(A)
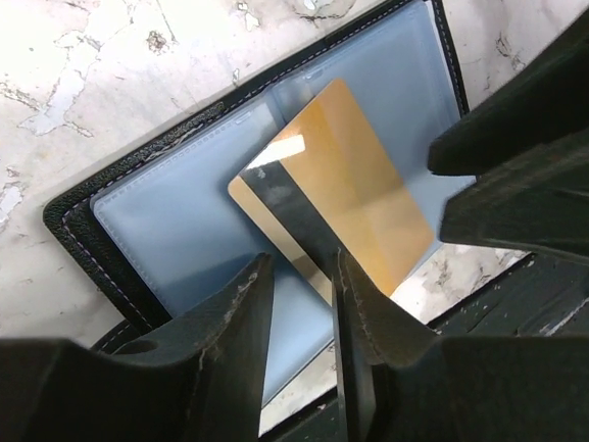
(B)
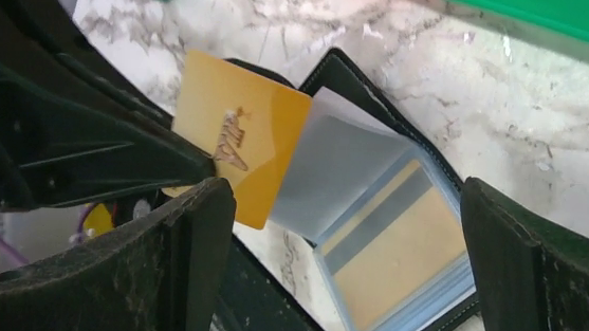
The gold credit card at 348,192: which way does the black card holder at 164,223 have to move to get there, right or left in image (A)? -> Right.
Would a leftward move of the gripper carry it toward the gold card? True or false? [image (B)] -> True.
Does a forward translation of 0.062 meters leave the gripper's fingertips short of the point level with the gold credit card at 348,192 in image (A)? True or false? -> False.
